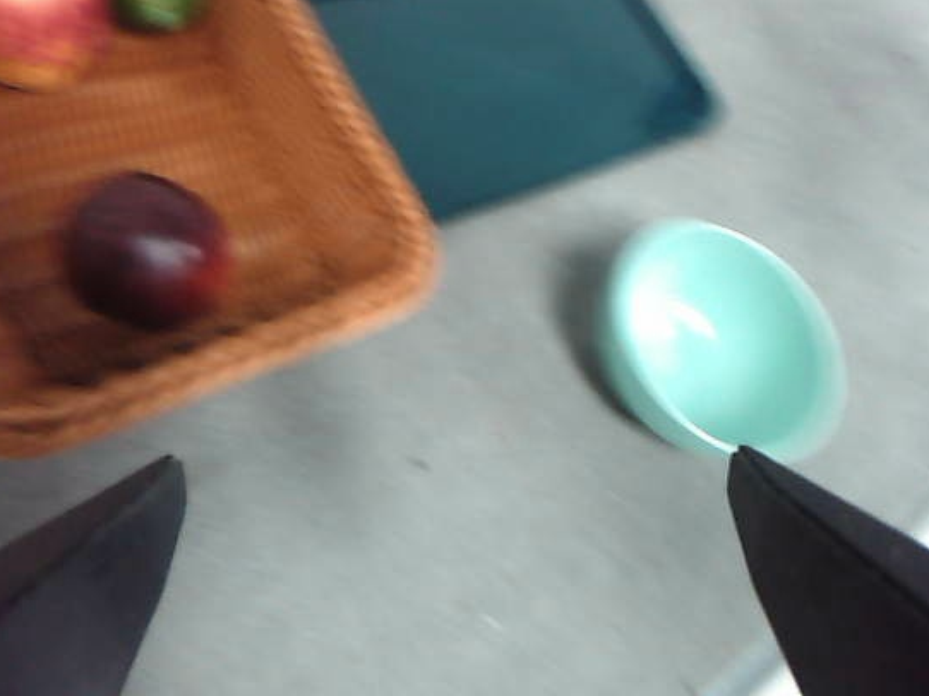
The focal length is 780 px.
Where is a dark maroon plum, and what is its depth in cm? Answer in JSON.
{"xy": [148, 246], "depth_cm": 28.8}
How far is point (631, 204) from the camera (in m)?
0.472
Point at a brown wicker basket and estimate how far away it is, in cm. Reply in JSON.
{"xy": [239, 105], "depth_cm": 39.4}
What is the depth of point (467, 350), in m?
0.392
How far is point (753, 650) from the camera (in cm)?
37.4
